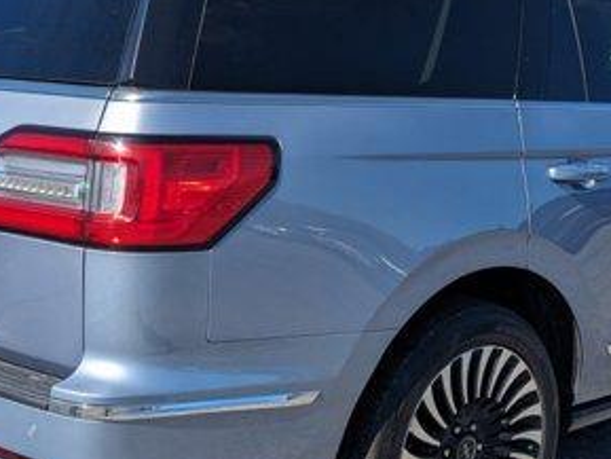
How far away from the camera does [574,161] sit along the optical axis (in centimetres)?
336

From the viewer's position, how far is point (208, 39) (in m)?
2.65

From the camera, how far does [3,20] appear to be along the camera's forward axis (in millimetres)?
3026

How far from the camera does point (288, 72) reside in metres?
2.77

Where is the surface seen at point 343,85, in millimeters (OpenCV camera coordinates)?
(98, -365, 2858)

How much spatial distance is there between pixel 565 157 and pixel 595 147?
0.52ft

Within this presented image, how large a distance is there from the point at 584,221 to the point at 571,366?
1.62ft

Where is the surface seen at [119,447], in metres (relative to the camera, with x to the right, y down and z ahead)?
(-0.41, 0.48, 2.53)

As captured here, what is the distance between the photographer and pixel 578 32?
3.55 meters

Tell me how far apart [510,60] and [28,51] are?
4.50 ft

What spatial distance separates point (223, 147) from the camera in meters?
2.57

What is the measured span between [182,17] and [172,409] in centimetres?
90

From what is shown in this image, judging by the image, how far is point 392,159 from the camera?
2.86 m

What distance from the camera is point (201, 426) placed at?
2608mm

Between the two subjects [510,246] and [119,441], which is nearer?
[119,441]

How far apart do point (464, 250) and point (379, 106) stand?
45 centimetres

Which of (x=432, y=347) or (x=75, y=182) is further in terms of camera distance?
(x=432, y=347)

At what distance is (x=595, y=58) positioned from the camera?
141 inches

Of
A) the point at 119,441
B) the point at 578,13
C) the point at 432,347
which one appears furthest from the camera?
the point at 578,13

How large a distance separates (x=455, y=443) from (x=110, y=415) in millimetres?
1113

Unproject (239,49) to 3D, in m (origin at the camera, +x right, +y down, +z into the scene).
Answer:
(-0.15, -0.43, 2.70)

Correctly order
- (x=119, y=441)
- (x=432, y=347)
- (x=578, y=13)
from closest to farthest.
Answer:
1. (x=119, y=441)
2. (x=432, y=347)
3. (x=578, y=13)
